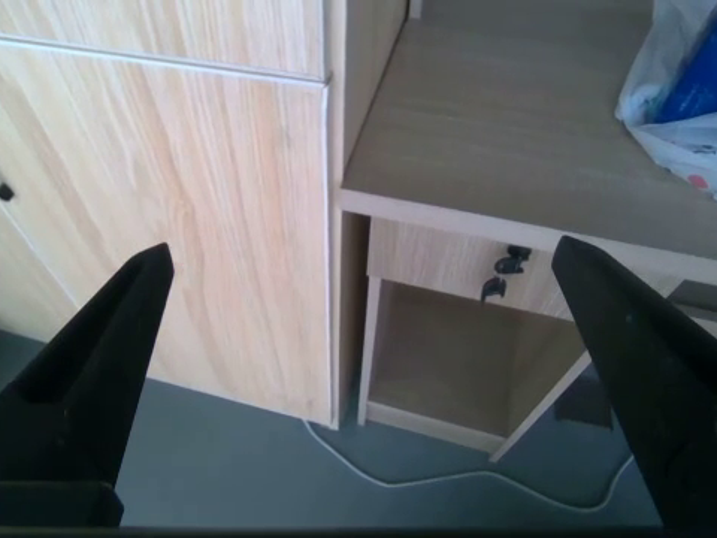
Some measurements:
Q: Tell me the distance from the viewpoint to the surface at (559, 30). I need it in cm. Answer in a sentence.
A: The estimated depth of the surface at (559, 30) from the camera is 65.2 centimeters.
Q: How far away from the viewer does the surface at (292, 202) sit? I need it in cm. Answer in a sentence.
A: In camera coordinates, the surface at (292, 202) has a depth of 48.6 centimeters.
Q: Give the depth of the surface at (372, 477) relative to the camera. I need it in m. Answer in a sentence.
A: The surface at (372, 477) sits 0.989 meters from the camera.
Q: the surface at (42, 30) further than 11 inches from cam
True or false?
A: true
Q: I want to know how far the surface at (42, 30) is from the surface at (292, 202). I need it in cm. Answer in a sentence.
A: In the real scene, the surface at (42, 30) and the surface at (292, 202) are separated by 25.6 centimeters, point to point.
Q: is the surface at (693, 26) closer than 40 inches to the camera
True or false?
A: true
